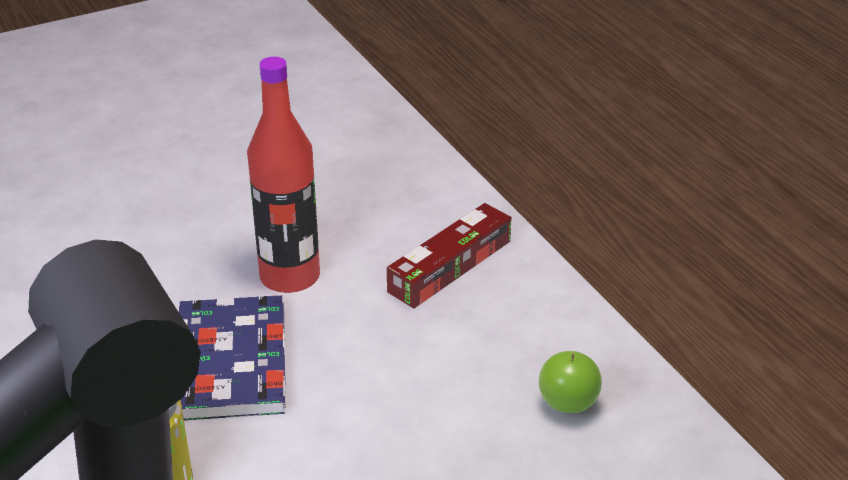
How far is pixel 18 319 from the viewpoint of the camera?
4.877ft

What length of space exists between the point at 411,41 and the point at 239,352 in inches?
95.80

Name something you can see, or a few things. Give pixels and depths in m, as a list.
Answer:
- box (448, 255): 1.520 m
- bottle (282, 189): 1.432 m

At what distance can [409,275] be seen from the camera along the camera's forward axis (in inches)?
58.64

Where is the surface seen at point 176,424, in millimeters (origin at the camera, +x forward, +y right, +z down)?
(1205, -241, 179)

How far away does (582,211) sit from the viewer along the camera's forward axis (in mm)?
3056

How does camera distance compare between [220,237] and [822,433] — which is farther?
[822,433]

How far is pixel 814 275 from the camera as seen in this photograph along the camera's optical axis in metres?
2.864

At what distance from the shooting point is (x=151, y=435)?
2.840ft

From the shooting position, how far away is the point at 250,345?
4.675 ft

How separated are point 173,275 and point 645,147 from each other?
77.59 inches

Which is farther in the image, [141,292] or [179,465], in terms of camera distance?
[179,465]

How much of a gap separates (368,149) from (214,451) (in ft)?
1.959

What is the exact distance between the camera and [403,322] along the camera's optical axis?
148.5 centimetres

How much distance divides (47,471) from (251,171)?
0.401 metres

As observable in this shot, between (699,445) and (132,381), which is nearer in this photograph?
(132,381)

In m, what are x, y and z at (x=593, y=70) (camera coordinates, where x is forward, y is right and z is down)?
(3.600, 0.492, -0.492)

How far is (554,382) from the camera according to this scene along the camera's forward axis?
4.374ft
